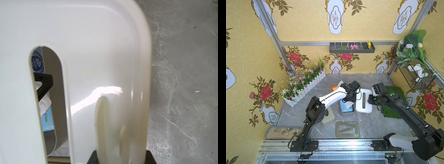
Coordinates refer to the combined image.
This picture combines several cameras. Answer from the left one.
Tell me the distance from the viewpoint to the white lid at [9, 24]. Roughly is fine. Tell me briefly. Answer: The depth of the white lid at [9, 24] is 89 millimetres.
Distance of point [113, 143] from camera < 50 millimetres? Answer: Nope
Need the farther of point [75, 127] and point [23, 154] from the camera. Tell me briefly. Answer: Of point [75, 127] and point [23, 154], the one sitting further away is point [23, 154].
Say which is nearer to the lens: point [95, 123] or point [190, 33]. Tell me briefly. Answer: Looking at point [95, 123] and point [190, 33], what sits nearer the lens is point [95, 123].
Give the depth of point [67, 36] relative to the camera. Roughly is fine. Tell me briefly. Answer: The distance from the camera to point [67, 36] is 84 millimetres.
